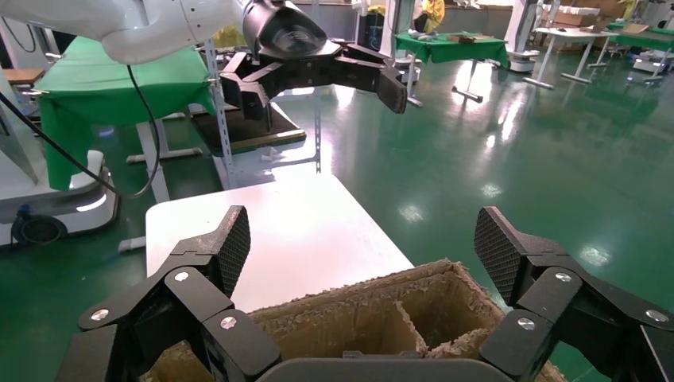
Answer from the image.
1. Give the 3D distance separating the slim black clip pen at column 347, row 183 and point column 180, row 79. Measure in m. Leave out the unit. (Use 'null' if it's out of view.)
null
2. At which pixel can you see a white table, and how far away, in m? (Use 'null' if it's out of view.)
column 271, row 231, 0.94 m
3. I'd like to know which is nearer the camera: point column 490, row 124 or point column 277, row 190.
point column 277, row 190
